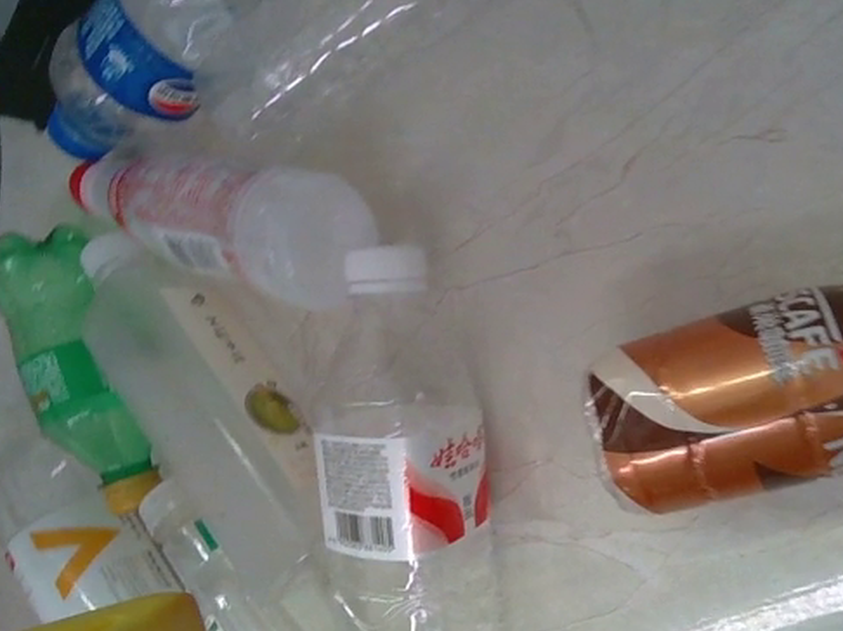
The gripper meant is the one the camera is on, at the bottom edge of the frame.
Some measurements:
1. Tell me the gap between the fingertips and the white cap at (380, 267). (in centimeters) Number only.
19.4
2. 51 cm forward along the gripper axis — would that still leave it short of the green bottle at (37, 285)? Return a boolean.
false
3. Left or right: which way must the jaws travel to line up with the green bottle?
left
